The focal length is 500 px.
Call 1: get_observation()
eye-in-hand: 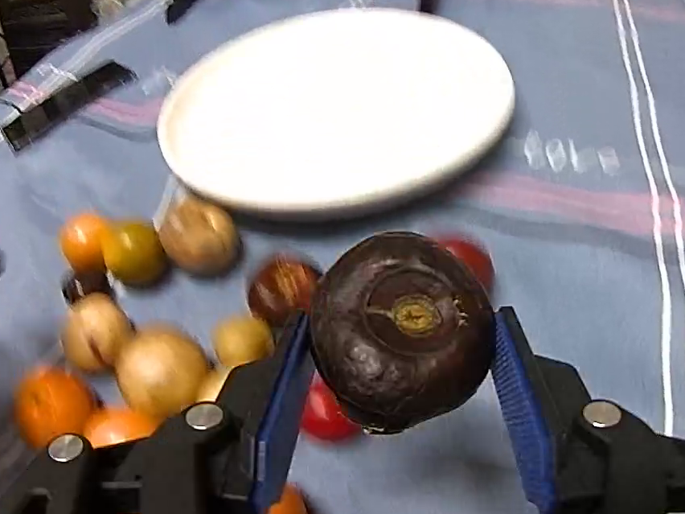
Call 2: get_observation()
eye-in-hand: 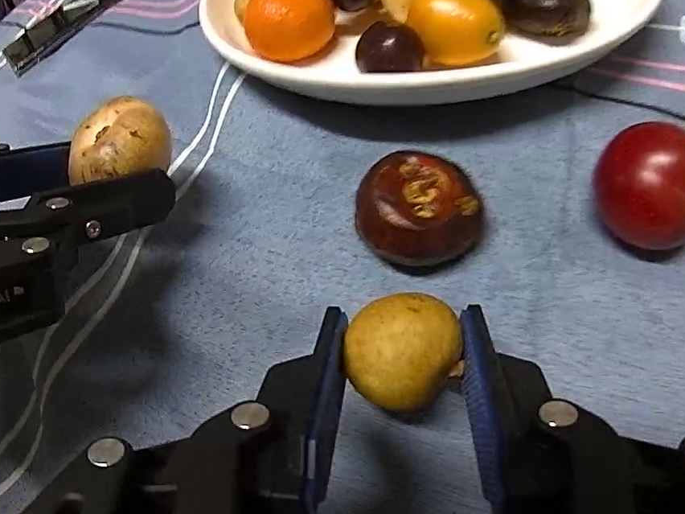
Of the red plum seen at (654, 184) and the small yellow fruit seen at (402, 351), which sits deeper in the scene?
the red plum
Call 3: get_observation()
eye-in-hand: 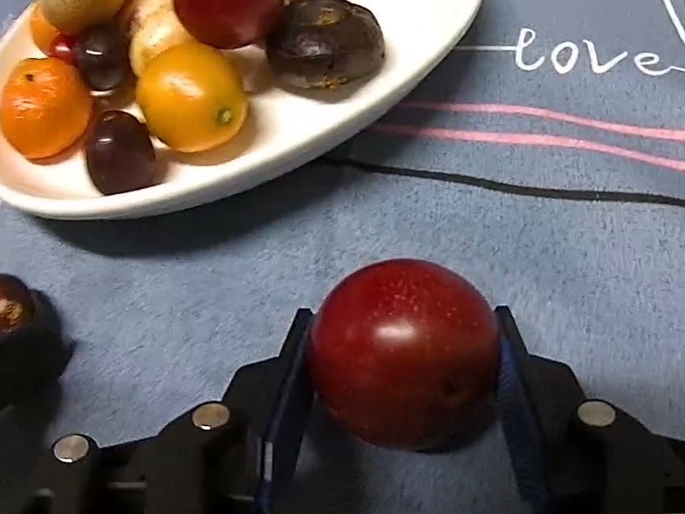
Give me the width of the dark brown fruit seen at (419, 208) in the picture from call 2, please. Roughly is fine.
around 4 centimeters
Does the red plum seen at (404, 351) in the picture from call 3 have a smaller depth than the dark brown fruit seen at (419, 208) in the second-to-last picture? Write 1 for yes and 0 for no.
1
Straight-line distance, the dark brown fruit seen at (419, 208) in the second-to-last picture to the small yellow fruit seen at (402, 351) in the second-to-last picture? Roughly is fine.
around 6 centimeters
